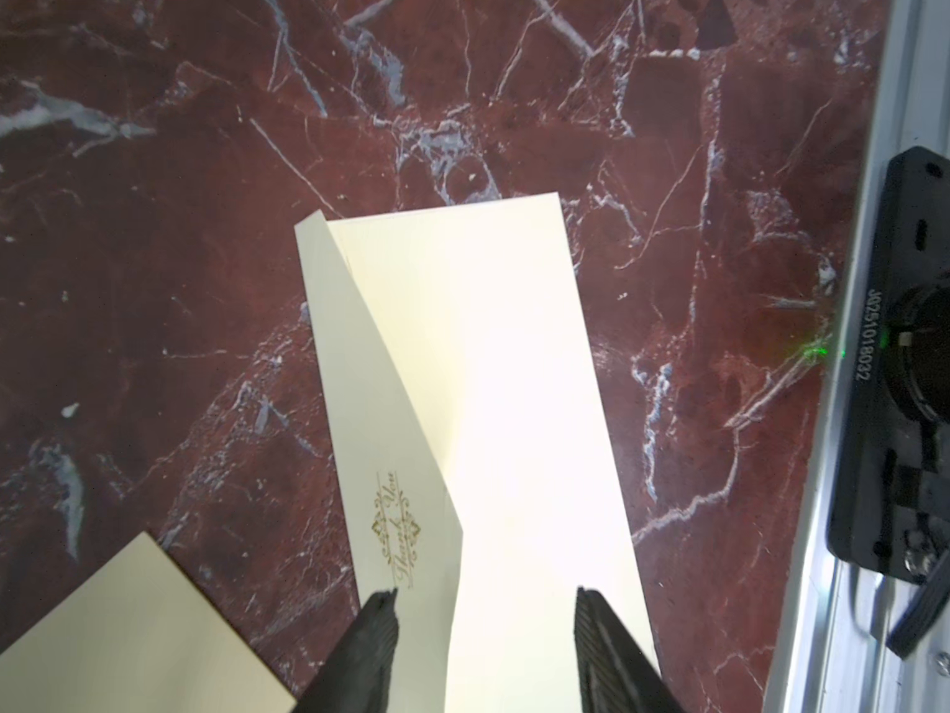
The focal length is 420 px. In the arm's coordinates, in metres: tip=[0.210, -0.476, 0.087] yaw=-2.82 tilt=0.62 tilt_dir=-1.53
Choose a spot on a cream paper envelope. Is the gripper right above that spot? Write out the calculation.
Cream paper envelope: pixel (441, 293)
Going straight down, the gripper lands at: (448, 531)
Offset right in the picture ~ -0.004 m
Offset up in the picture ~ 0.090 m
Picture right, in the arm's axes = (cos(yaw), sin(yaw)) = (cos(-2.82), sin(-2.82)) = (-0.949, -0.316)
Picture up, in the arm's axes = (-sin(yaw), cos(yaw)) = (0.316, -0.949)
Move = offset right * picture right + offset up * picture up = -0.004 * (-0.949, -0.316) + 0.090 * (0.316, -0.949) = (0.032, -0.084) m
Goal = tip + move = (0.210, -0.476) + (0.032, -0.084) = (0.242, -0.560) m
Length of the move = sqrt(0.032**2 + (-0.084)**2) = 0.090 m
Lined up (within 0.02 m)? 0.090 >= 0.02, so no
